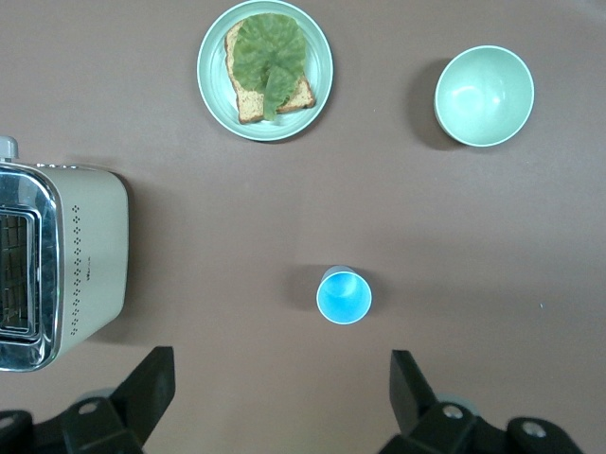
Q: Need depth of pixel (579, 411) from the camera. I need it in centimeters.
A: 61.9
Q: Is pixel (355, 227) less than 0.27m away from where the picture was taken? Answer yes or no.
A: No.
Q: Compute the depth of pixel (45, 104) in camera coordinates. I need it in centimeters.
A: 57.1
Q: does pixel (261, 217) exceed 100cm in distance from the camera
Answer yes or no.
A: No.
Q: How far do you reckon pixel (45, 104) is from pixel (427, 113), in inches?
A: 23.4
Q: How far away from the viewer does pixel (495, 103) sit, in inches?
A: 21.3
